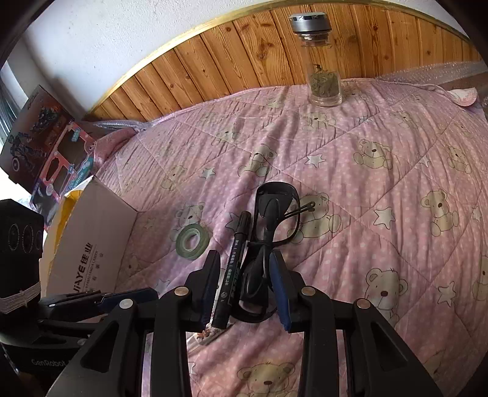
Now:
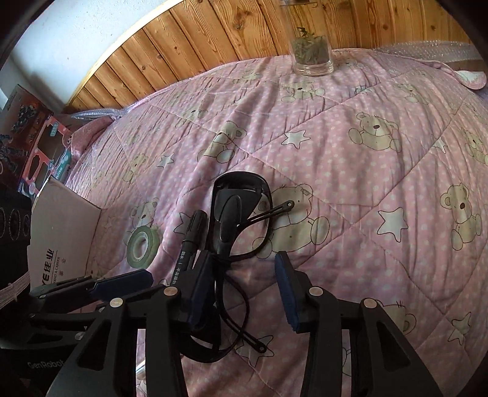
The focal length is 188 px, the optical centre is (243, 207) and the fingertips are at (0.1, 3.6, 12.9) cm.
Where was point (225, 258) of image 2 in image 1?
[270, 243]
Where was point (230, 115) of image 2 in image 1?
[263, 139]
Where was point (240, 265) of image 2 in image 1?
[278, 249]
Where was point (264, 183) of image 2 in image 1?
[294, 190]
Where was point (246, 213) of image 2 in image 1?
[283, 210]
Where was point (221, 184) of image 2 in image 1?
[262, 191]
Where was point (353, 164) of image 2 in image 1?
[356, 179]
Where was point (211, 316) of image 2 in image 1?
[261, 285]
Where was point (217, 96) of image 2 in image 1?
[246, 121]
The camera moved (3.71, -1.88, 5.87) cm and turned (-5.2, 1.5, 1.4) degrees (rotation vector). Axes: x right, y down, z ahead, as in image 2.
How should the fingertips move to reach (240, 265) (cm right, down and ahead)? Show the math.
Match in image 1: (278, 249)
Lens distortion: small
With the camera's turn undone = (278, 249) rotated by (5.2, -1.5, -1.4) degrees = (273, 230)
Shift in y = 230 - 265 = -35 px
Pixels from centre = 230 - 207 = 23 px
Depth = (focal length * move down - pixels from centre * move ahead) / shift = (188 * (-1.88) - 23 * 5.87) / (-35) = (-353.44 - 135.01) / (-35) = -488.45 / (-35) = 14.0 cm
Right of the camera = (x - centre x) * depth / focal length = (240 - 243) * 14.0 / 188 = -0.2 cm
Down from the camera = (y - centre y) * depth / focal length = (265 - 207) * 14.0 / 188 = 4.3 cm
From the fingertips = (right, down, depth) - fingertips = (-0.2, 4.3, 14.0) - (0.1, 3.6, 12.9) = (-0.3, 0.7, 1.1) cm
Between the fingers? maybe
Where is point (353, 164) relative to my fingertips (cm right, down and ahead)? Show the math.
Match in image 1: (356, 179)
Lens distortion: too large to triangulate
Depth ~ 13.9 cm
Right of the camera ~ 9.4 cm
Down from the camera ~ -3.7 cm
From the fingertips = (right, down, depth) - fingertips = (9.4, -3.7, 13.9) - (0.1, 3.6, 12.9) = (9.3, -7.3, 1.0) cm
Between the fingers? no
